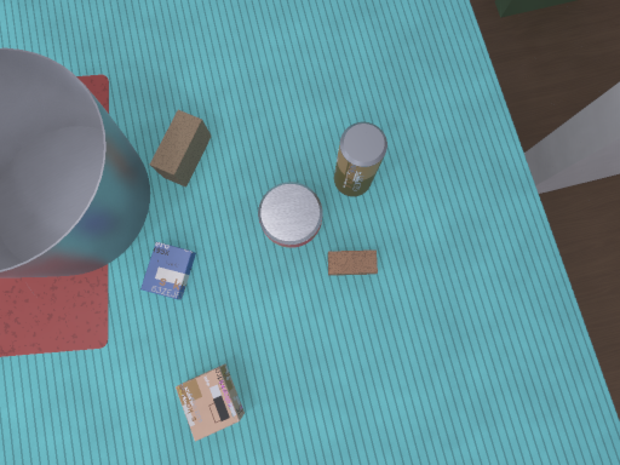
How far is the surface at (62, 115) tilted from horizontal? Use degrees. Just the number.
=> 84
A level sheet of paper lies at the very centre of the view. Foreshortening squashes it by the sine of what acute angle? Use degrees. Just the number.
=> 79
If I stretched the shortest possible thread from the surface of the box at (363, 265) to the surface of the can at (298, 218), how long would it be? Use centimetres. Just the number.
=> 2.8
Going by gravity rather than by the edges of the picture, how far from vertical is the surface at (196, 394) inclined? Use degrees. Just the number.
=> 90
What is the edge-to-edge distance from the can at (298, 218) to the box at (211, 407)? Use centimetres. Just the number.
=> 16.9
